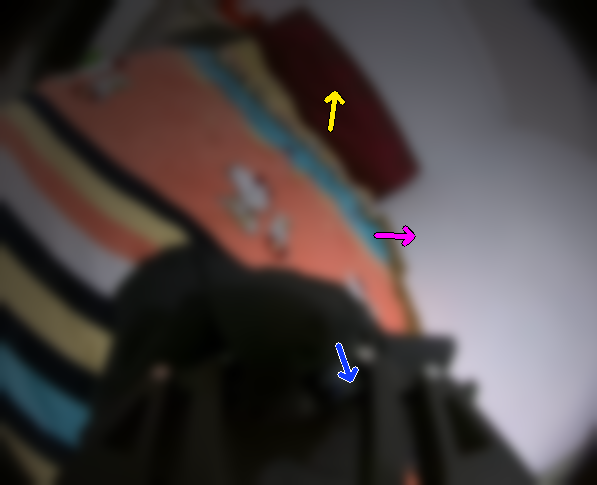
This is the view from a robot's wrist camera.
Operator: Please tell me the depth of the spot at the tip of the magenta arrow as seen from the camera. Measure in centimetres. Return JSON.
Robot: {"result_cm": 133.0}
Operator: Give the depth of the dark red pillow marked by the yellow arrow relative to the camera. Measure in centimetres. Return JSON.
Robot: {"result_cm": 111.3}
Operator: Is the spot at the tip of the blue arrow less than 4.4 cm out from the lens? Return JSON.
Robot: {"result": false}
